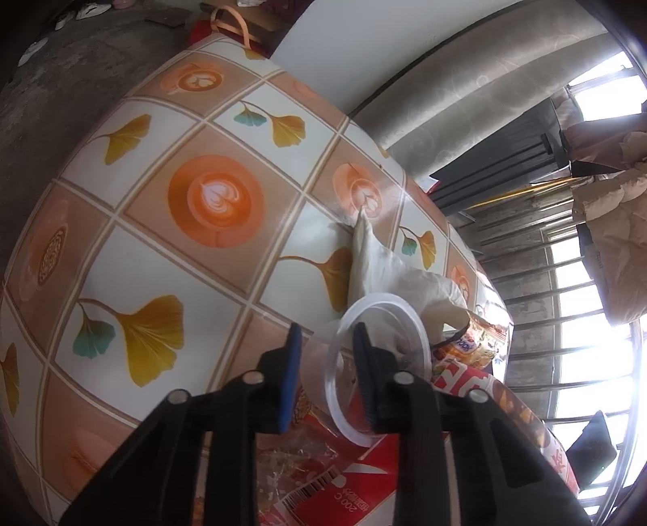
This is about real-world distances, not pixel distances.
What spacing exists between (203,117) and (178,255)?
114mm

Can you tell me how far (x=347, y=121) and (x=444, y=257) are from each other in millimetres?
210

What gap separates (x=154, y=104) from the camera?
13.0 cm

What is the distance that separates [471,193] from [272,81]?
809 millimetres

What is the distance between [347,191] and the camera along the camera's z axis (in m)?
0.222

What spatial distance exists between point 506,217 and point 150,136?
71.98 inches

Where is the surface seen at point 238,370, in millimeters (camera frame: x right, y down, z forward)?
(-50, 59, 133)

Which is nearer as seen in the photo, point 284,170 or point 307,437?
point 307,437

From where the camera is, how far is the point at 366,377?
8.3cm

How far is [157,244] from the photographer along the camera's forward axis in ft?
0.391

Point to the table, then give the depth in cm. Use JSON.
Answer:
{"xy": [170, 227], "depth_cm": 12.5}

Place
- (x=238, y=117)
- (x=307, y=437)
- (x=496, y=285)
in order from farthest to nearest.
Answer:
(x=496, y=285)
(x=238, y=117)
(x=307, y=437)

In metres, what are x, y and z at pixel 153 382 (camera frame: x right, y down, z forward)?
(-0.092, 0.060, 0.101)

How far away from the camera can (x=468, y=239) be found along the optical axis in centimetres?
137.7

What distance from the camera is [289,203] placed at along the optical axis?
0.181m

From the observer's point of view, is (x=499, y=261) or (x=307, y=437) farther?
(x=499, y=261)

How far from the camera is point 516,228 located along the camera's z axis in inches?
48.23

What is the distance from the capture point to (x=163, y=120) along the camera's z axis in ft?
0.432
